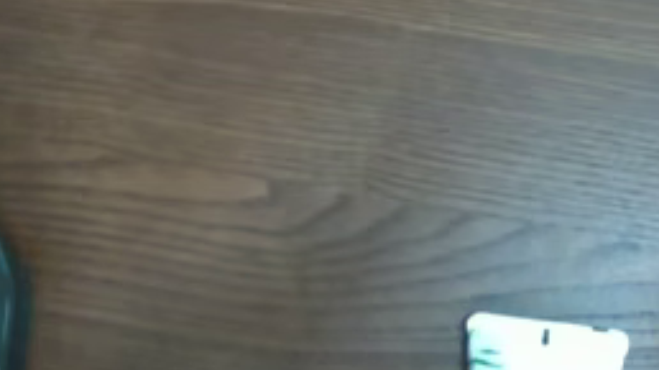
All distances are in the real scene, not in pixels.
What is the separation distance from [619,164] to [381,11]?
0.145 m

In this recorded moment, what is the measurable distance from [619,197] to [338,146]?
144mm

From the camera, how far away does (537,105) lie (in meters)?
0.417

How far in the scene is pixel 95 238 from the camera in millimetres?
438

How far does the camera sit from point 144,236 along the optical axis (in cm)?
43.4

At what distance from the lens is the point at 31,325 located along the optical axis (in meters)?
0.434

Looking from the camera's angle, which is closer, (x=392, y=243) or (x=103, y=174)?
(x=392, y=243)

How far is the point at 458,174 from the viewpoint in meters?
0.416

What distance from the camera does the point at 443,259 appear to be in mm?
410

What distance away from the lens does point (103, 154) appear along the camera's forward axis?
1.459 feet

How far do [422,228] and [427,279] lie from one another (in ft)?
0.085

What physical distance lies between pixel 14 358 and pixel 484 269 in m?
0.230

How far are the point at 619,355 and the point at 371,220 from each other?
139mm

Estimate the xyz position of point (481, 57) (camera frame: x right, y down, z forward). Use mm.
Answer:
(79, -65, 426)

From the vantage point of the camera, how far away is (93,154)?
446 millimetres

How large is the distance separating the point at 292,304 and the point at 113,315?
89mm

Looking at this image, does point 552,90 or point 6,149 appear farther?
point 6,149

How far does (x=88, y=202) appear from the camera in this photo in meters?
0.442

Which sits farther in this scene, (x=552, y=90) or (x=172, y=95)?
(x=172, y=95)

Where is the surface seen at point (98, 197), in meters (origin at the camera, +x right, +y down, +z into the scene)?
(-0.114, 0.007, 0.441)

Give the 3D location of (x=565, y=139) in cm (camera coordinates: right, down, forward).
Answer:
(12.0, -2.4, 41.2)
